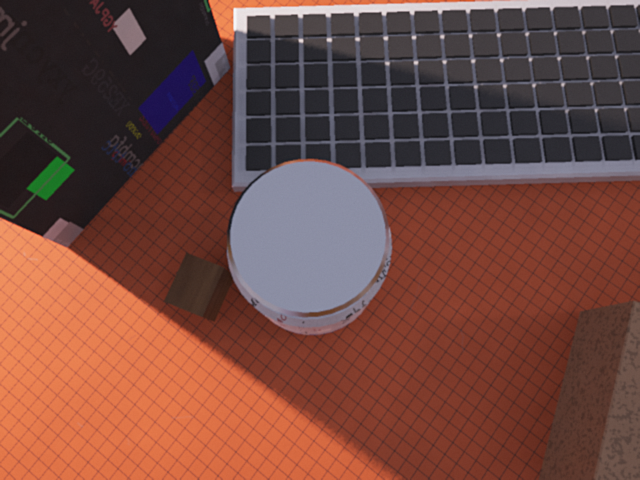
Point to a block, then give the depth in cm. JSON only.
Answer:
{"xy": [199, 287], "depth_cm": 29.5}

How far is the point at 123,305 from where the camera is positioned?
327mm

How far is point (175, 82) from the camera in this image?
1.048 ft

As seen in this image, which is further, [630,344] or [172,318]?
[172,318]

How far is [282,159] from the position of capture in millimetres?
330

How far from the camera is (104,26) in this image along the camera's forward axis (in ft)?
0.80

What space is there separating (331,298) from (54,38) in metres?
0.16

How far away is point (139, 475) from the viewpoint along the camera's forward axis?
30.4 cm

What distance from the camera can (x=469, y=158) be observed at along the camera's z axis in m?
0.33

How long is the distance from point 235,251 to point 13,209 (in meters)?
0.13

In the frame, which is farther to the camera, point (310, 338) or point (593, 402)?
point (310, 338)

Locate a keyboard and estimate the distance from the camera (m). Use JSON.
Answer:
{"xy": [441, 91], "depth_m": 0.340}

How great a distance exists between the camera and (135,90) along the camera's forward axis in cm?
29.2

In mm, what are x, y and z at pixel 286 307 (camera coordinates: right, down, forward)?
(-15, 30, 231)

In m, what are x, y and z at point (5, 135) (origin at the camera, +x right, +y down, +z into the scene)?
(-0.142, -0.047, 0.235)

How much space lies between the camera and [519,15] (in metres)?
0.35

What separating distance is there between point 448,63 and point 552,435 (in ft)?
0.79

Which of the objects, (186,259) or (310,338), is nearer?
(186,259)
